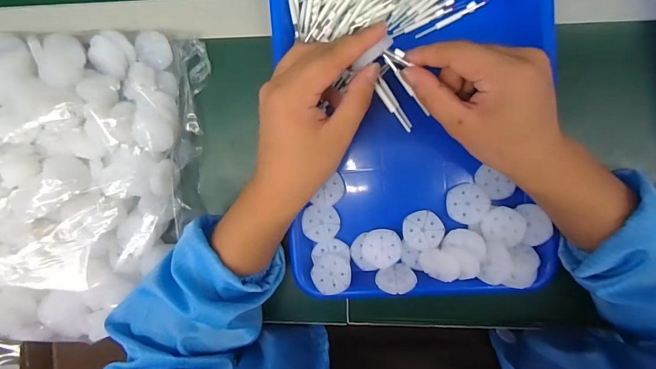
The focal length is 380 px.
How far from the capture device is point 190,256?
0.328 meters

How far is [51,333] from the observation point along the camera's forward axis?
0.387 meters

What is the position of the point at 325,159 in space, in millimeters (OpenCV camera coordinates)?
(-2, -20, 301)

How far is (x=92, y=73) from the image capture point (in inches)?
15.23

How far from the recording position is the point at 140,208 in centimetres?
37.8

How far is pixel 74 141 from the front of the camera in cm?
36.5

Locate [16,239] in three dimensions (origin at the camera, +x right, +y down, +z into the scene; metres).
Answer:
(-0.294, 0.052, 0.360)

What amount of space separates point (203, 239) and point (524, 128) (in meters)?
0.271

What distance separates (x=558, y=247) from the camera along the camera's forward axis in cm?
34.6

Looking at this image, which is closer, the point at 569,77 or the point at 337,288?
the point at 337,288

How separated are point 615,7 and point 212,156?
42.9cm

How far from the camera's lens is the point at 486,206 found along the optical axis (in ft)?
1.179

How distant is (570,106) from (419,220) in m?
0.226

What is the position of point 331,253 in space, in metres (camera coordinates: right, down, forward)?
(0.003, 0.069, 0.381)

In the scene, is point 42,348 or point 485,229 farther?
point 42,348

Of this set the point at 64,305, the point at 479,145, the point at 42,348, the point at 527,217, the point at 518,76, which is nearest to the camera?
the point at 518,76

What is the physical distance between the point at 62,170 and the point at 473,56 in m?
0.377

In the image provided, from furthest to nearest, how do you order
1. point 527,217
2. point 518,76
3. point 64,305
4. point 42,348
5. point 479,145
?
1. point 42,348
2. point 64,305
3. point 527,217
4. point 479,145
5. point 518,76

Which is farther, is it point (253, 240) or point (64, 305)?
point (64, 305)

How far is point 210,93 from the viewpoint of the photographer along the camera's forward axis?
1.320 ft

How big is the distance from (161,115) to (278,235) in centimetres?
16.3

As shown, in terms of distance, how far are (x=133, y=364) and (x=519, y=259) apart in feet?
1.153

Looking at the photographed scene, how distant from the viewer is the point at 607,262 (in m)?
0.298
